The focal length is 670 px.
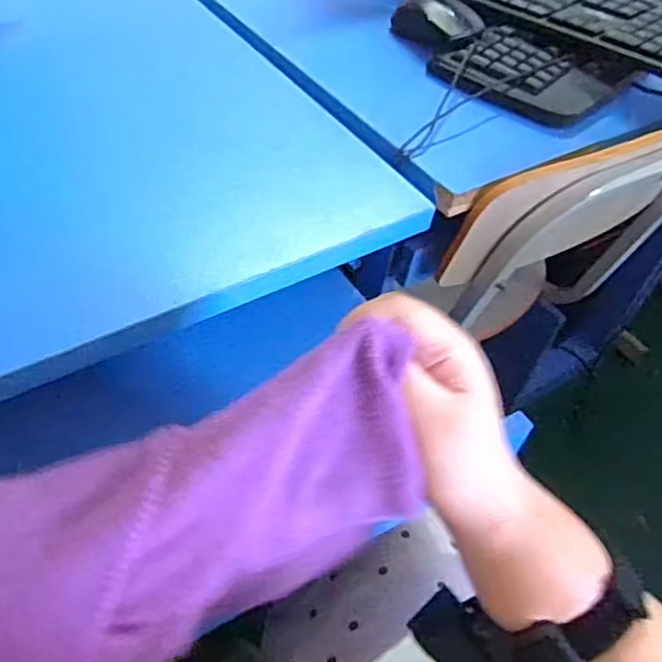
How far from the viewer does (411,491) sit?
1.030 feet

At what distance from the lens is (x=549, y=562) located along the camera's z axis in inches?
13.13

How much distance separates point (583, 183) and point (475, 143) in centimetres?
9.7

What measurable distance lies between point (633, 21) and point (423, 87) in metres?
0.228

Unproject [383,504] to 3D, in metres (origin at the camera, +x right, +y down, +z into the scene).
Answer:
(0.022, 0.080, 0.320)

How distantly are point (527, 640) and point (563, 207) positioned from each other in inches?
15.17

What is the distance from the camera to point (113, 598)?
9.64 inches

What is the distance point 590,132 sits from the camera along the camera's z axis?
0.650 meters

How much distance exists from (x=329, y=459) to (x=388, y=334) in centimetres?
6.2

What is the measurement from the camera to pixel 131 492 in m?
0.257

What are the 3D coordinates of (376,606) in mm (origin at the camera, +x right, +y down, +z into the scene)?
(30, 205, 516)

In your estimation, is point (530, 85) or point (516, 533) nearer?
point (516, 533)

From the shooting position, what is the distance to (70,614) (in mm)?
240

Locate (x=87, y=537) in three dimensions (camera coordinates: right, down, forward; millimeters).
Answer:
(-93, 78, 247)

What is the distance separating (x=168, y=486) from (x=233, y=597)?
15.2cm

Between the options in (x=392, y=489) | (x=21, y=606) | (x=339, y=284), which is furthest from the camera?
(x=339, y=284)

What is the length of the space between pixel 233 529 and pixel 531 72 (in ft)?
1.802

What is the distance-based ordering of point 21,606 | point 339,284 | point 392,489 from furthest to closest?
1. point 339,284
2. point 392,489
3. point 21,606

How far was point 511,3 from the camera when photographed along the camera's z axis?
72.1 centimetres

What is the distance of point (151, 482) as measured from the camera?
0.851 ft

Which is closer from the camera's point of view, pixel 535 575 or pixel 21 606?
pixel 21 606

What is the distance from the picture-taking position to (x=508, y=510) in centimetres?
33.0
